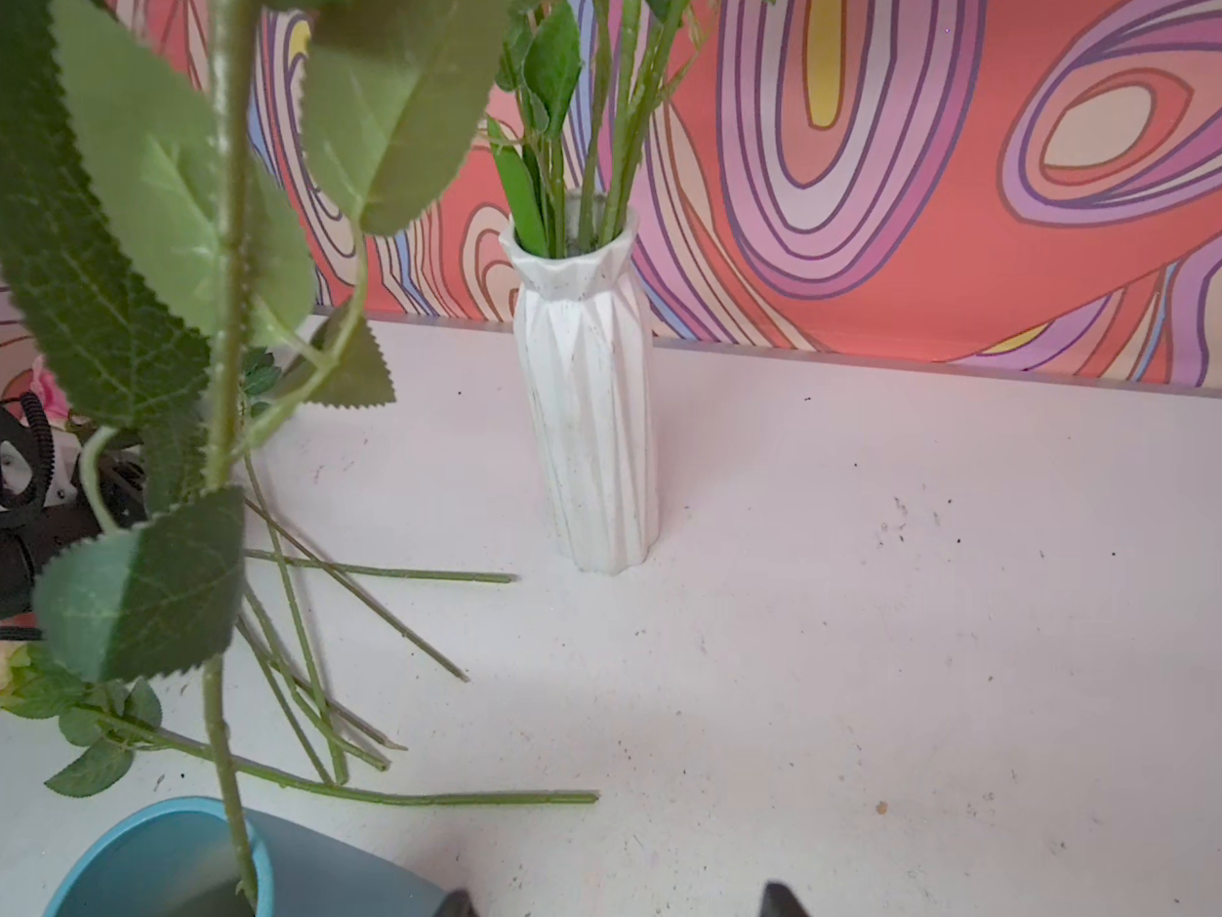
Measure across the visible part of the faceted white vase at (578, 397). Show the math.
Physical size: about 7.2 cm
Endpoints: (530, 404), (649, 389)
Size in the image = sqrt((649 - 530)^2 + (404 - 389)^2) = 120 px
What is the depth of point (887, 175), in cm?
53.5
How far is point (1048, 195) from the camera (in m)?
0.513
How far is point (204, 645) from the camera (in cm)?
11.5
